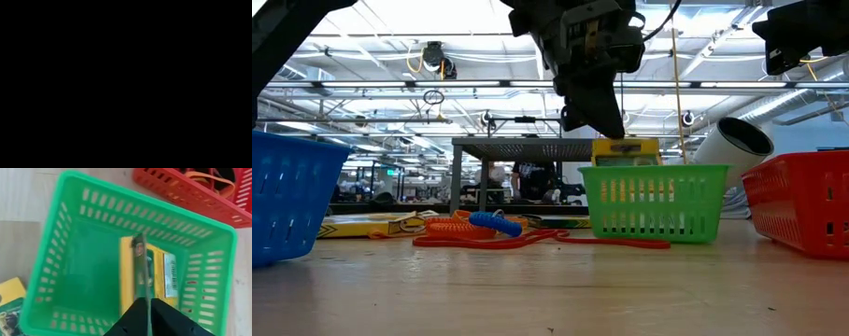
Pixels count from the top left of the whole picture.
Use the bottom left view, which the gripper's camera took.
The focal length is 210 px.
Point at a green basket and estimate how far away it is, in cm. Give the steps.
Position in the image: (65, 227)
Endpoints: (38, 249), (228, 301)
Apparent span = sqrt((228 - 38)**2 + (301 - 249)**2) = 197 px
Physical span ~ 14.9 cm
Distance from the camera = focal length * physical span / apparent span = 210 * 14.9 / 197 = 15.9 cm
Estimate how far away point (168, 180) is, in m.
0.185
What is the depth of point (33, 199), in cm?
18.8
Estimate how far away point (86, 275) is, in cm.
19.4
